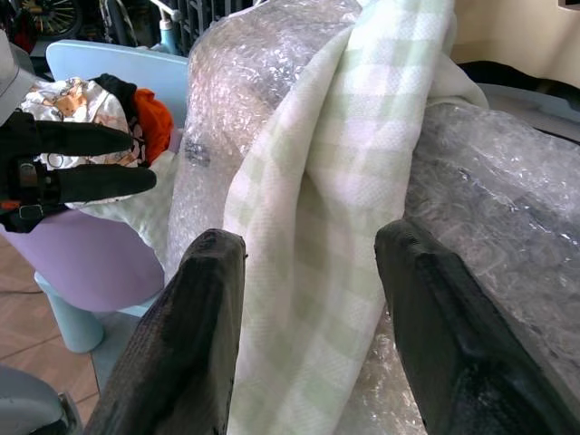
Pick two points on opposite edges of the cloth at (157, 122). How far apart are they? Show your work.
Physical size ~ 4.7 cm
Edges: (141, 126), (171, 120)
Apparent size = sqrt((171 - 141)**2 + (126 - 120)**2) = 31 px
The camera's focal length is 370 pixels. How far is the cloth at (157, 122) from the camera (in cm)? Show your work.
Distance from the camera = focal length * physical size / apparent size = 370 * 4.7 / 31 = 56.1 cm
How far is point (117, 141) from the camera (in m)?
0.307
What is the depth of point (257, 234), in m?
0.154
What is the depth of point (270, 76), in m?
0.225
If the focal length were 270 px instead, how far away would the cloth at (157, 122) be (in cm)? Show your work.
Distance from the camera = focal length * physical size / apparent size = 270 * 4.7 / 31 = 40.9 cm
